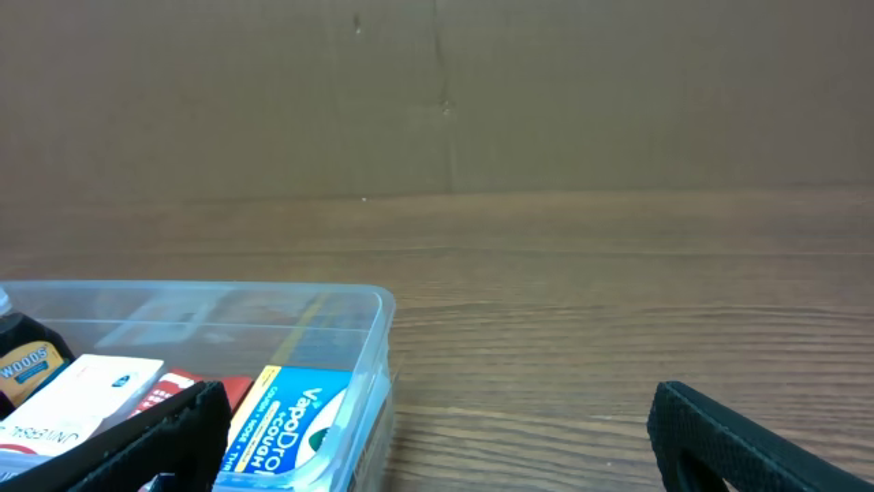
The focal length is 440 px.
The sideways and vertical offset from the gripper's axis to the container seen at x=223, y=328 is 15 cm to the left and 11 cm down.
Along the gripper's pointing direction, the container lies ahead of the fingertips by 19 cm.
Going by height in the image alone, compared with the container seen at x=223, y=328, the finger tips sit lower.
